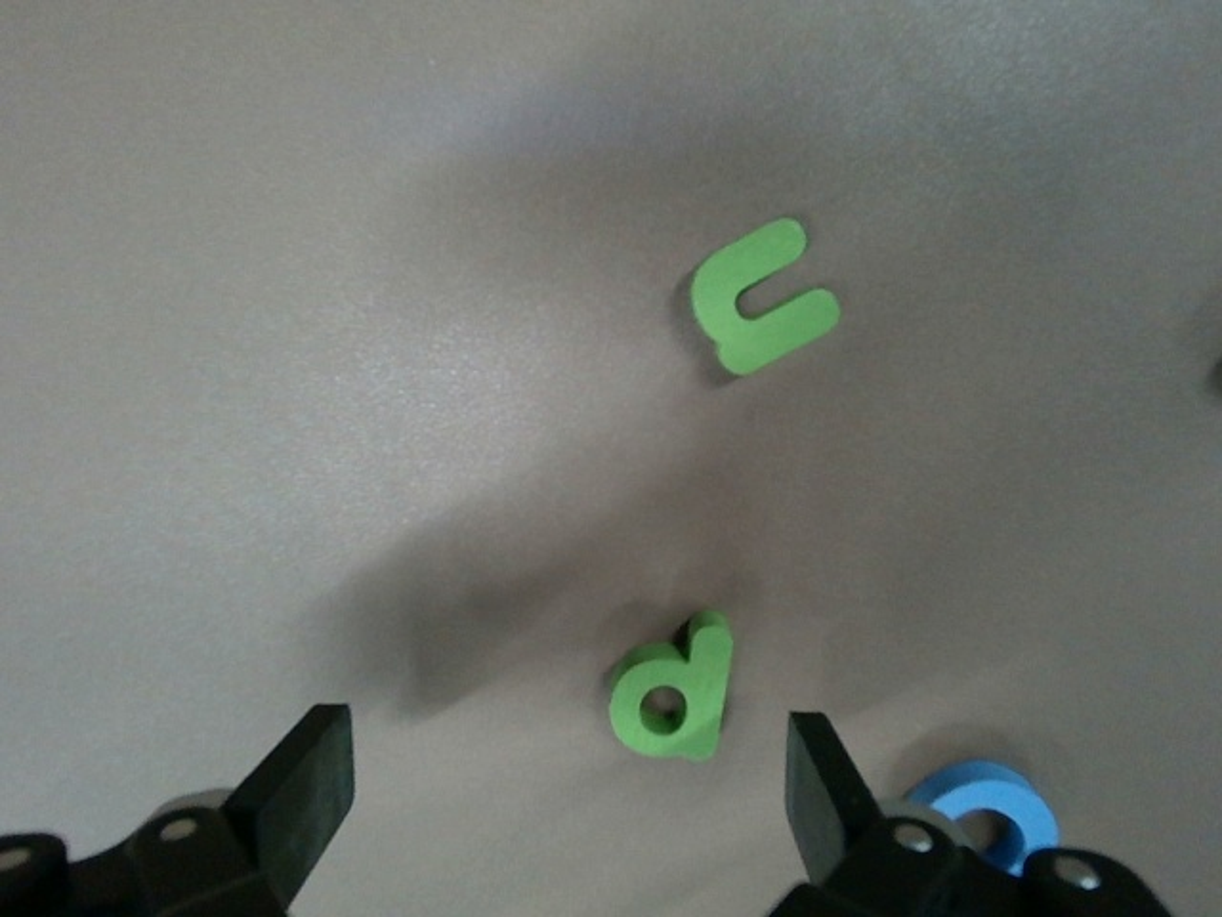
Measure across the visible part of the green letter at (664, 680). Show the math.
Real size ≈ 2.4 cm
Edges: (613, 674), (725, 689)
Apparent size = √((725 − 613)² + (689 − 674)²) = 113 px
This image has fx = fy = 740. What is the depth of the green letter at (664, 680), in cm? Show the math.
Depth = focal length × real size / apparent size = 740 × 2.4 / 113 = 15.7 cm
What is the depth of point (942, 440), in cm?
15.1
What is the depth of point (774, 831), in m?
0.17
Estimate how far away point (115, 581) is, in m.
0.16
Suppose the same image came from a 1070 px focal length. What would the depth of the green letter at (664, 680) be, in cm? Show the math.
Depth = focal length × real size / apparent size = 1070 × 2.4 / 113 = 22.7 cm
